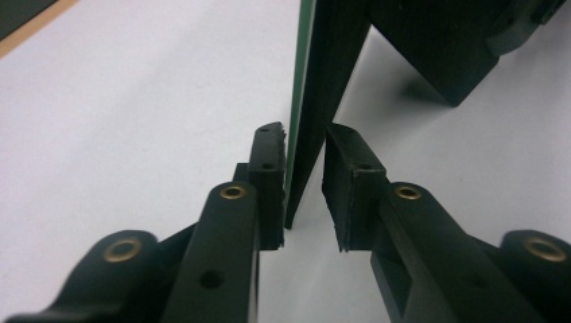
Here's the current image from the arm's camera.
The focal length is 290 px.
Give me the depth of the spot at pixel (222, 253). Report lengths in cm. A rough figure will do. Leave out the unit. 6
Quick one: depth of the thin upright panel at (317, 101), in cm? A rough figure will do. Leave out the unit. 11
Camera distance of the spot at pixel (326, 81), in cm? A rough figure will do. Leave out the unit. 10
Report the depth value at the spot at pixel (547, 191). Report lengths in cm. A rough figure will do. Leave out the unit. 14
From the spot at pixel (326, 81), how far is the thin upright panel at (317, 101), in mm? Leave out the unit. 8
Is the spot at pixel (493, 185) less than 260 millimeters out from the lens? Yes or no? Yes
